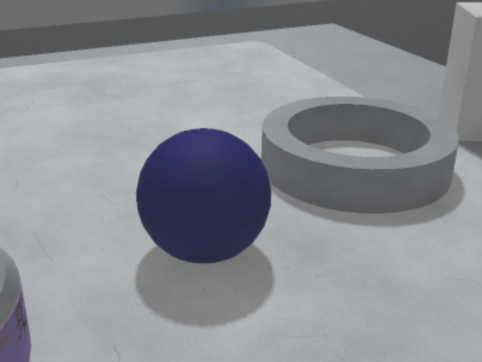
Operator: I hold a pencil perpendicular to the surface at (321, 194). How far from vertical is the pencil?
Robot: about 90°
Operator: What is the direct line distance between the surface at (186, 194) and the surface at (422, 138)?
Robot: about 17.2 cm
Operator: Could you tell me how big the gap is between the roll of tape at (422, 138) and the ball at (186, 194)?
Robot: about 3.8 cm
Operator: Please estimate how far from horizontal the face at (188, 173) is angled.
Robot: about 46°
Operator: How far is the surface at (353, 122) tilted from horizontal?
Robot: about 90°
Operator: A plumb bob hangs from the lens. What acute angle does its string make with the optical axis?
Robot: about 63°
